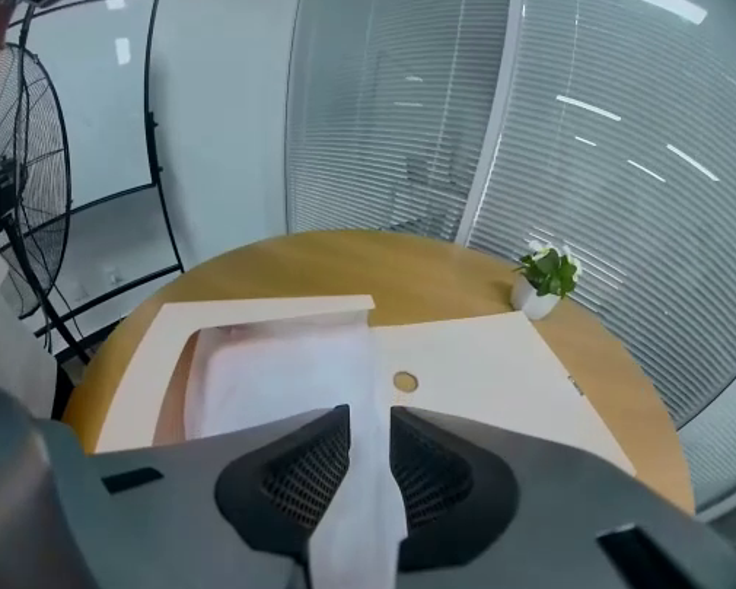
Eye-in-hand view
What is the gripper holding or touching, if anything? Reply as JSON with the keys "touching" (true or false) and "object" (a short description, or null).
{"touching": true, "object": "thin white translucent sheet-like material"}

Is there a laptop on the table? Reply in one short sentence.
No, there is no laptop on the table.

Depth estimate for the point near 510,375, please. [cm] No need to be exact.
The camera is 25cm from the point near 510,375.

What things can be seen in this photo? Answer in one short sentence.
A wooden table with an open white box and a potted plant on it, a black fan, a whiteboard, window blinds and gripper jaws are in view.

Tell me if the spot at 274,201 is farther away than the spot at 464,105. Reply YES or NO.
YES

